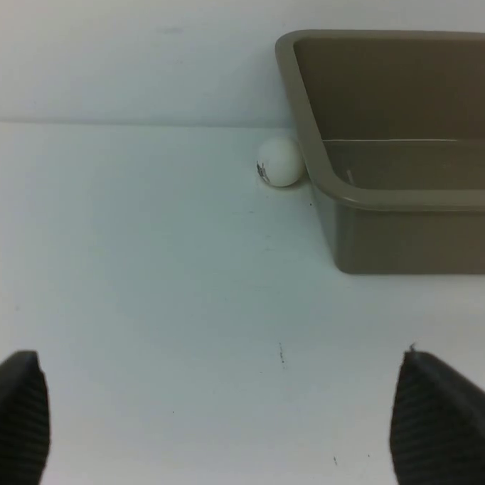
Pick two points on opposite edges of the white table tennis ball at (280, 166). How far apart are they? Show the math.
Physical span ~ 4.0 cm
Endpoints: (272, 137), (286, 186)
Span in pixels = sqrt((286 - 272)**2 + (186 - 137)**2) = 51 px
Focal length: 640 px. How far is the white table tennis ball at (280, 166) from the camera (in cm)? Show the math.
Depth = focal length * physical span / span in pixels = 640 * 4.0 / 51 = 50.2 cm
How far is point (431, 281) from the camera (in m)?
0.452
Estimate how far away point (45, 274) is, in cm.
43.8
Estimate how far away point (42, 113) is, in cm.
57.5
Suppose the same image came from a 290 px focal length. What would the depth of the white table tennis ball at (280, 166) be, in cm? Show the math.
Depth = focal length * physical span / span in pixels = 290 * 4.0 / 51 = 22.7 cm
